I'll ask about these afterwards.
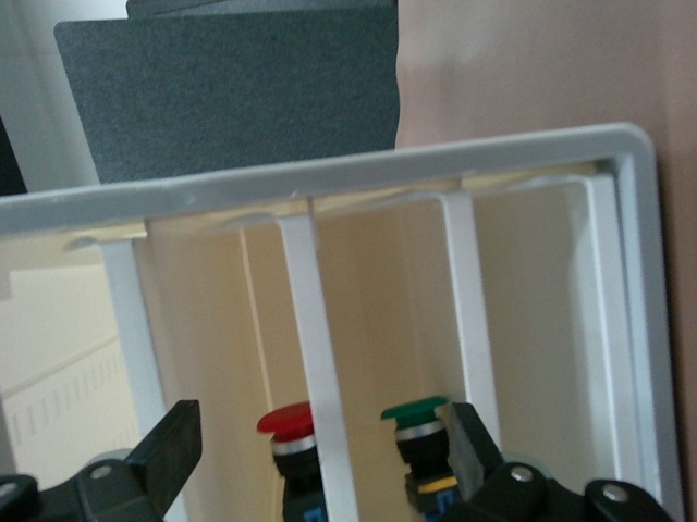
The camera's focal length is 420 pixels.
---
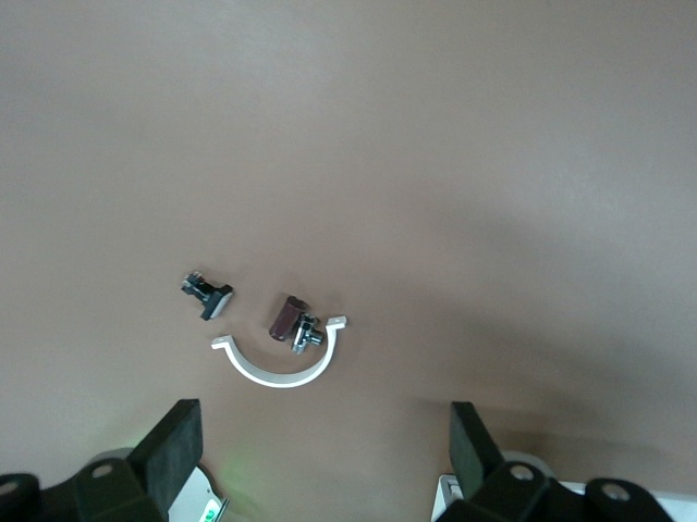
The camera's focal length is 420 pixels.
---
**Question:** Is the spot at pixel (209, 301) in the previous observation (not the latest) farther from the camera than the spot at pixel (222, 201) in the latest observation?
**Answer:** No.

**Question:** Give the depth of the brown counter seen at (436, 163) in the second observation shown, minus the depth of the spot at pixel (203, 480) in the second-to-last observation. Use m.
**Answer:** 0.352

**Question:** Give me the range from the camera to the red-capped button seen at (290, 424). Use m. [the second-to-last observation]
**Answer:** 0.213

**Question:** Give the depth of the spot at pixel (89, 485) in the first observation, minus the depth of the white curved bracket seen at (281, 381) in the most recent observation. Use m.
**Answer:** -0.533

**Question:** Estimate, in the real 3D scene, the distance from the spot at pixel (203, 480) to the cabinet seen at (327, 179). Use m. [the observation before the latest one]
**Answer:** 0.140

